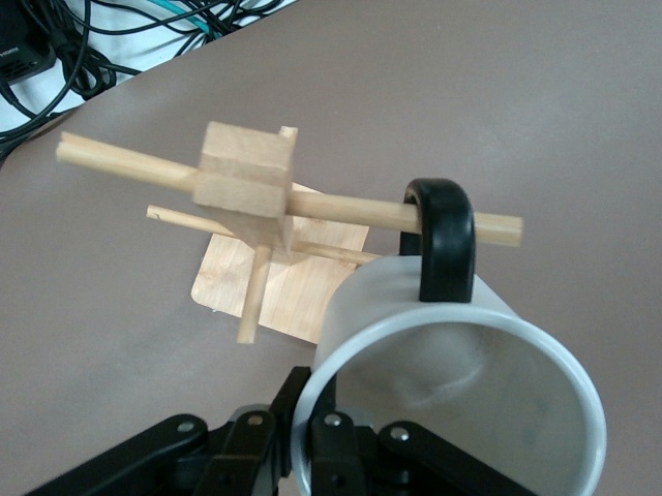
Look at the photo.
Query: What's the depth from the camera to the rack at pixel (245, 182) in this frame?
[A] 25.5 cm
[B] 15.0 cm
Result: [B] 15.0 cm
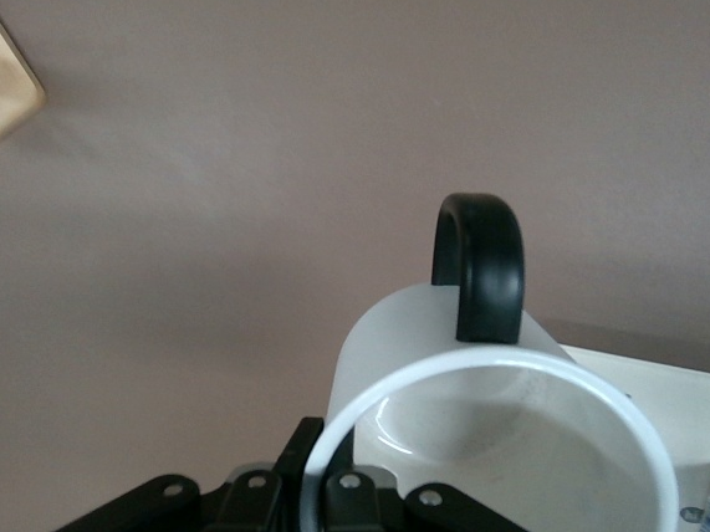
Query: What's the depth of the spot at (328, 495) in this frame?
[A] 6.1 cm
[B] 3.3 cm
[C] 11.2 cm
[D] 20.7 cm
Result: [C] 11.2 cm
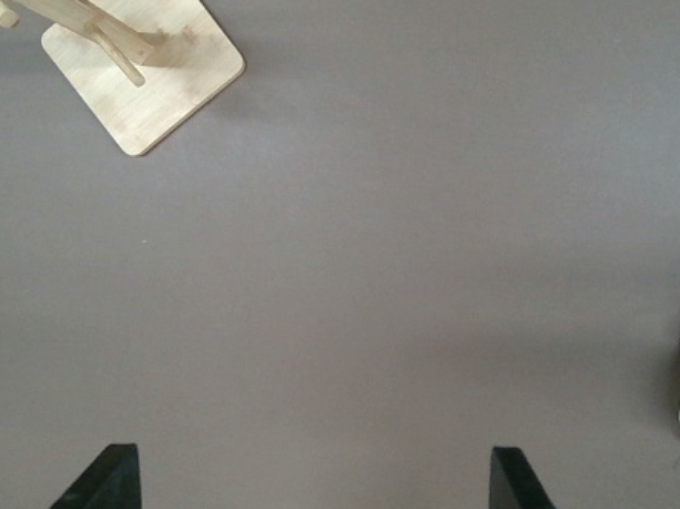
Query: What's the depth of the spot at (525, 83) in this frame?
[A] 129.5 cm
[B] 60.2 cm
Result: [B] 60.2 cm
